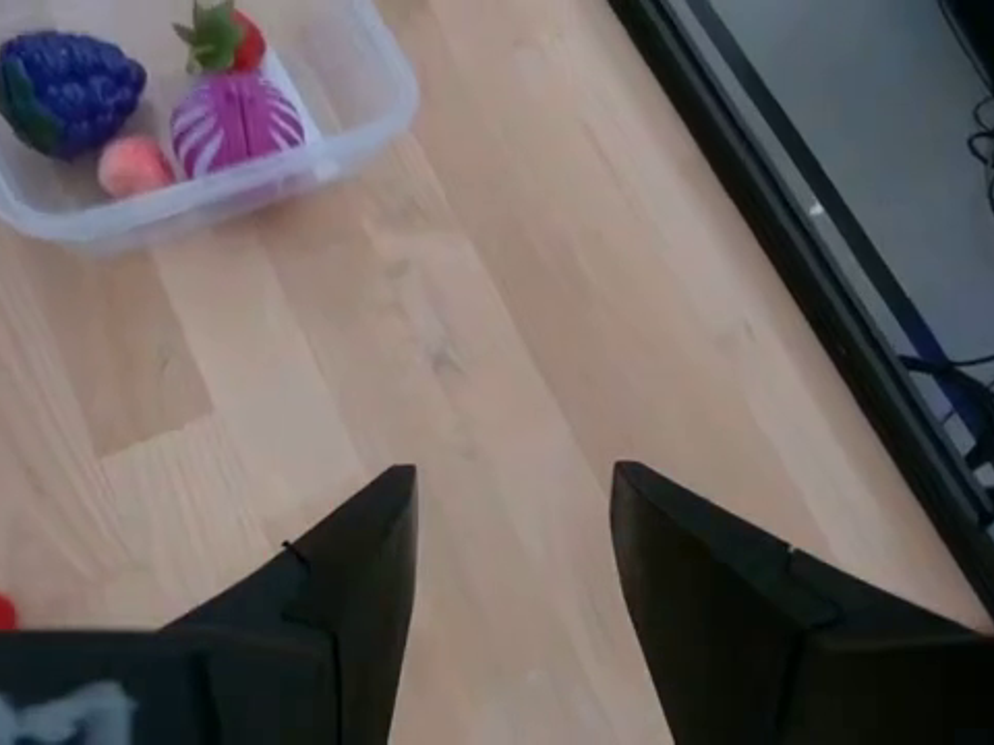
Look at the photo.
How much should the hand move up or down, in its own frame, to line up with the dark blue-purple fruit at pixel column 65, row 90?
up by 2.7in
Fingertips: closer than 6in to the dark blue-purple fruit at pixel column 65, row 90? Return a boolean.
false
